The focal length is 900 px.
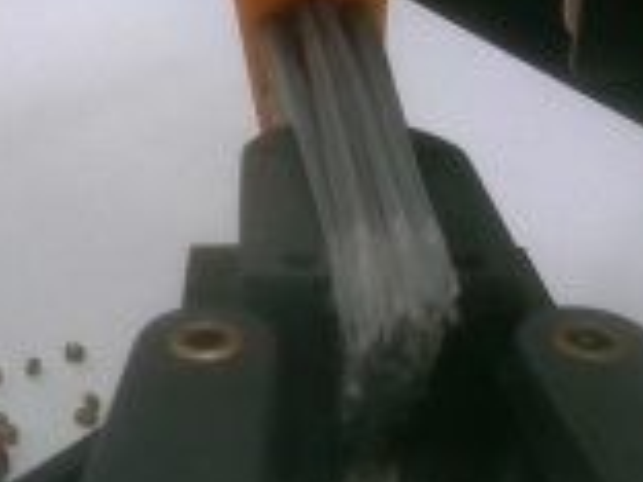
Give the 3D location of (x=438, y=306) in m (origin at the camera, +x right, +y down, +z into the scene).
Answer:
(0.010, 0.006, 0.081)

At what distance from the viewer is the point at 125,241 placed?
29.8 cm

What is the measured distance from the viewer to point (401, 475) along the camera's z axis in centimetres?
8.6

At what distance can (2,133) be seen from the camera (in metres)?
0.315

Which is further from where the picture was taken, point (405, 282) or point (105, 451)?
point (405, 282)

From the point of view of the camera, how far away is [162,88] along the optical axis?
1.212 feet

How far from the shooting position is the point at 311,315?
0.082 metres

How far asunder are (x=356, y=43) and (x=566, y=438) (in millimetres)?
51

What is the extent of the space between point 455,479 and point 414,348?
1.4 cm

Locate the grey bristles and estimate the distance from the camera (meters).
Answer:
(373,179), 0.089 meters

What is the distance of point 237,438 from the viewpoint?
0.202 feet

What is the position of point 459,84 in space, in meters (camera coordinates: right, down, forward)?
(0.071, -0.082, 0.463)

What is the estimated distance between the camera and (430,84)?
453 millimetres

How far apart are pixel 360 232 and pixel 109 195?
0.785ft

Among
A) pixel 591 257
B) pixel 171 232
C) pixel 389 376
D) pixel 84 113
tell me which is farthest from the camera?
pixel 591 257

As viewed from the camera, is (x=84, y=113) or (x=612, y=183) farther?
(x=612, y=183)

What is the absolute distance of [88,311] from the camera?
0.887ft

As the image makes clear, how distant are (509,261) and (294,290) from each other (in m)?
0.021
